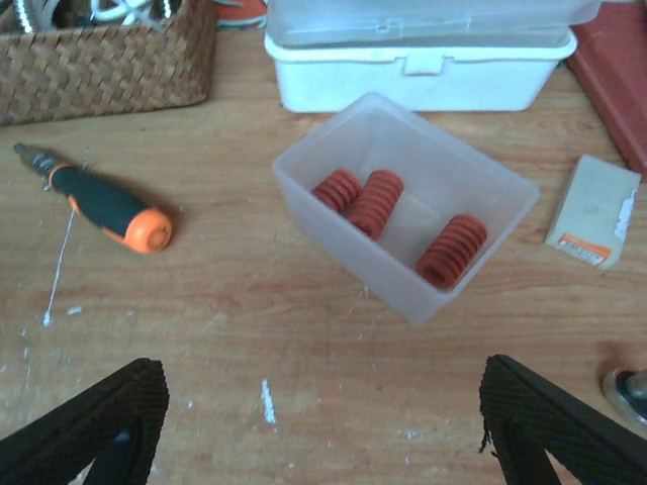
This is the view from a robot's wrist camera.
The z-distance from the camera to the translucent bin located at [475, 187] is 279 mm.
The z-distance from the camera to the point at [81, 273] is 300 mm.
The segment joining the wicker basket located at [101, 56] and the white lidded box located at [420, 51] has a length of 268 mm.
The orange-and-black screwdriver located at [109, 203] lies at roughly 291 mm from the camera.
Looking through the camera, the small cardboard box located at [593, 210] is about 308 mm away.
Comparing the point at [38, 365] with the white lidded box located at [420, 51], the nearer to the camera is the point at [38, 365].
The vector from the small cardboard box located at [593, 210] to the orange-and-black screwdriver located at [109, 203] has a length of 374 mm.
The nearer to the camera, of the point at [589, 68] and the point at [558, 31], is the point at [558, 31].
